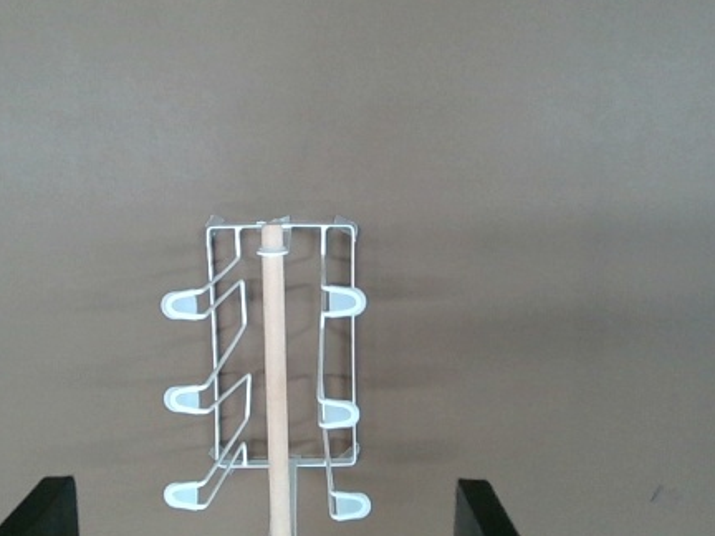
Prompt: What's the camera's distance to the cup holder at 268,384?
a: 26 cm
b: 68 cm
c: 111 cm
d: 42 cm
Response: d

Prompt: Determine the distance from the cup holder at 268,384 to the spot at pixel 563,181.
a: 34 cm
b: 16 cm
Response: a

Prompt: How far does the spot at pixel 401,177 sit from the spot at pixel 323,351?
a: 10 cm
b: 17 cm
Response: b

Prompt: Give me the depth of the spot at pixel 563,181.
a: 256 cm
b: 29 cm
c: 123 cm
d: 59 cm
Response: d

